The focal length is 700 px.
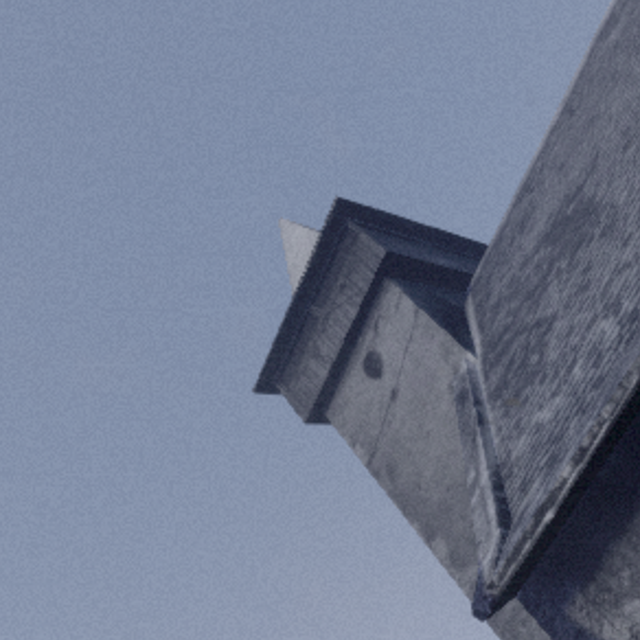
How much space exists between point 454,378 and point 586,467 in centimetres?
538

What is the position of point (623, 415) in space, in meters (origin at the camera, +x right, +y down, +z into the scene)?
(2.56, 0.80, 5.48)

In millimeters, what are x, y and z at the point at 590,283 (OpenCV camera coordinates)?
(3120, -395, 7612)

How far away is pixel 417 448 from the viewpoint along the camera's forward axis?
38.0 ft

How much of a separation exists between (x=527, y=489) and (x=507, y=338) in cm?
314

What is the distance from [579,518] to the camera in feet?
20.5

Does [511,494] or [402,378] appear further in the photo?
[402,378]

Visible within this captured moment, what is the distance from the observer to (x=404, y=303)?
40.3ft

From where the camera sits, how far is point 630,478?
5.87 m

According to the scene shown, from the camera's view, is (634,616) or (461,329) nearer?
(634,616)

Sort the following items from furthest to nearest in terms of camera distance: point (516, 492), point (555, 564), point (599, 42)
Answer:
point (599, 42) > point (516, 492) > point (555, 564)

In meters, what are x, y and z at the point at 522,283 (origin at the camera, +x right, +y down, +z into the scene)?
(3.07, -0.51, 10.08)

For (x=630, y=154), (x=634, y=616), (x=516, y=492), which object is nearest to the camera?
(x=634, y=616)

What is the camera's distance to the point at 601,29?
11357mm

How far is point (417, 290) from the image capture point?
12845 millimetres

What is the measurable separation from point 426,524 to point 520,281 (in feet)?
13.9

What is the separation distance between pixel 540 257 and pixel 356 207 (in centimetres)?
478

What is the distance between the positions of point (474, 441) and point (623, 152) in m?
4.04

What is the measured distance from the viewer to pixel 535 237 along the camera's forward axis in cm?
1036

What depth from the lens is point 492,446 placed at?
849 cm

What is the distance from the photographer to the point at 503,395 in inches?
352

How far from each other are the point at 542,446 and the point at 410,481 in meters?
4.77

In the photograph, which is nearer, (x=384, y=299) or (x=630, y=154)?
(x=630, y=154)
